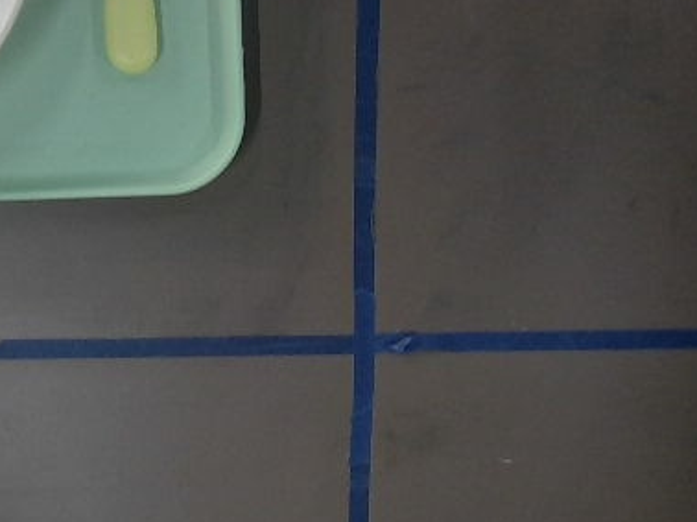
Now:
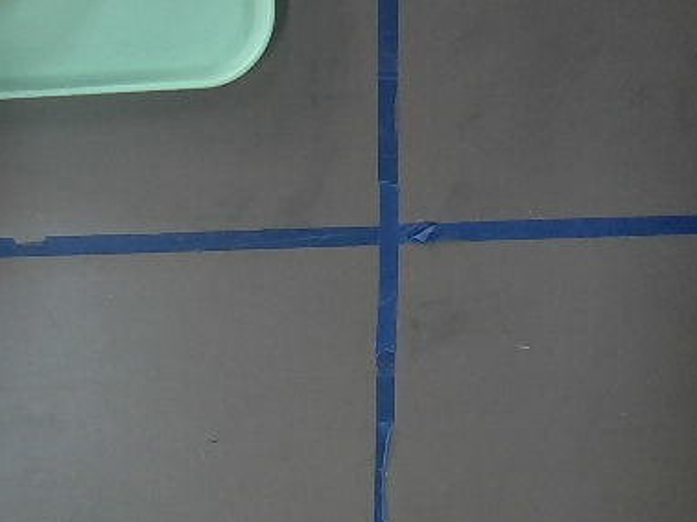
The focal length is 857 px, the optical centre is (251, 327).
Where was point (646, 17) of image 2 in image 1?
[639, 126]
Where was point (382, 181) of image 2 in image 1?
[357, 290]
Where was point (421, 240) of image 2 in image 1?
[398, 350]
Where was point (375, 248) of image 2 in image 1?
[349, 357]
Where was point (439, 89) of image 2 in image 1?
[419, 196]
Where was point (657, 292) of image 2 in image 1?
[646, 408]
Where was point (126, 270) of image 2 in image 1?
[86, 376]
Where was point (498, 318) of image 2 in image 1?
[479, 432]
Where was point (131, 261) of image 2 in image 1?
[92, 367]
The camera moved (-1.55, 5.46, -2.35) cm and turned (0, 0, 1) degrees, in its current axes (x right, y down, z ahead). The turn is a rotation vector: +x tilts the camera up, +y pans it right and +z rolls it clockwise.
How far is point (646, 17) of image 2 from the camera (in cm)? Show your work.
In image 1: (639, 126)
Lens distortion: small
With the camera's turn undone = (639, 126) rotated by (0, 0, -1) degrees = (635, 119)
Disparity in y = 119 - 17 = 102 px
Pixels from centre = 119 - 327 = -208 px
Depth = (focal length · move down - pixels from centre · move ahead) / disparity = (857 · 5.46 - (-208) · (-2.35)) / 102 = (4679.22 - 488.8) / 102 = 4190.42 / 102 = 41.1 cm
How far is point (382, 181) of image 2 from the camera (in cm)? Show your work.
In image 1: (357, 290)
Lens distortion: small
With the camera's turn undone = (357, 290) rotated by (0, 0, -1) degrees = (356, 288)
Disparity in y = 288 - 181 = 107 px
Pixels from centre = 288 - 327 = -39 px
Depth = (focal length · move down - pixels from centre · move ahead) / disparity = (857 · 5.46 - (-39) · (-2.35)) / 107 = (4679.22 - 91.65) / 107 = 4587.57 / 107 = 42.9 cm
